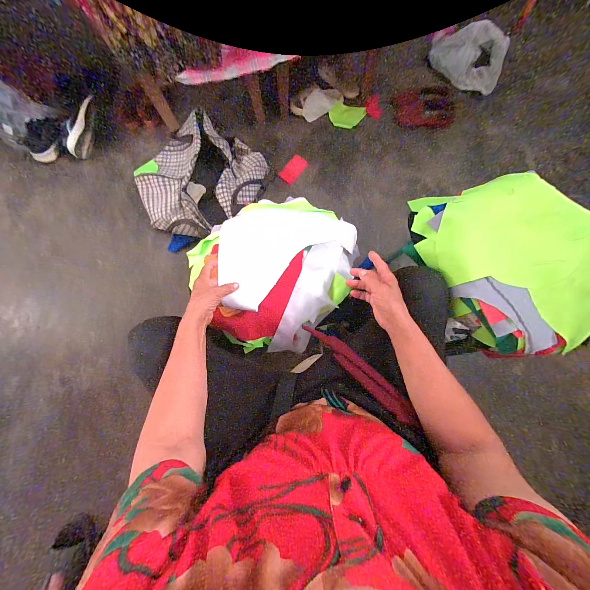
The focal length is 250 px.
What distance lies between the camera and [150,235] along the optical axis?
3.312ft

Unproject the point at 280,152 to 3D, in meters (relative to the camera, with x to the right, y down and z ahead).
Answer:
(-0.063, -0.618, 1.085)

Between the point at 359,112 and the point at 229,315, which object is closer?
the point at 229,315

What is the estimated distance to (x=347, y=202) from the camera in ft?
3.419

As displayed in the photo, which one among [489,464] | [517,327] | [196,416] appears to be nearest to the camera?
[489,464]

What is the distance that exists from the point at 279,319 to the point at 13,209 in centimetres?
134.6

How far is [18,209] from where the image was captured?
1076mm

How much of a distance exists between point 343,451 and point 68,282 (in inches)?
47.55

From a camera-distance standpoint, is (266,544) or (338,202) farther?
(338,202)

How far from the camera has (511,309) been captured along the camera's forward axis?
0.436 metres

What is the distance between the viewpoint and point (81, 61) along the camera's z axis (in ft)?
3.037

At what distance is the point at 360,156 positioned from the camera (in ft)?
3.483

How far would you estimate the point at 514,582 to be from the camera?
0.165m

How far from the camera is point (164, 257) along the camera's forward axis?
3.360 feet

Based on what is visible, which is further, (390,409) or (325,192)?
(325,192)

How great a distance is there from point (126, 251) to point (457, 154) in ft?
4.623

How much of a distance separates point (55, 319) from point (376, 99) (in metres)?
1.593

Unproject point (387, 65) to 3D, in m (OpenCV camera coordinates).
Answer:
(0.385, -0.954, 1.040)

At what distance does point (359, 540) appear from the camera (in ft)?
0.607

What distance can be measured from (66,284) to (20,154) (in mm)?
589

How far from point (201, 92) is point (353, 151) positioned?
24.68 inches

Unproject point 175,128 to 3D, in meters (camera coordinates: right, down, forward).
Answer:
(-0.465, -0.649, 0.975)

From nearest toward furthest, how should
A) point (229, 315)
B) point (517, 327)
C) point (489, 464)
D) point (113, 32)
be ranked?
point (489, 464) < point (517, 327) < point (229, 315) < point (113, 32)
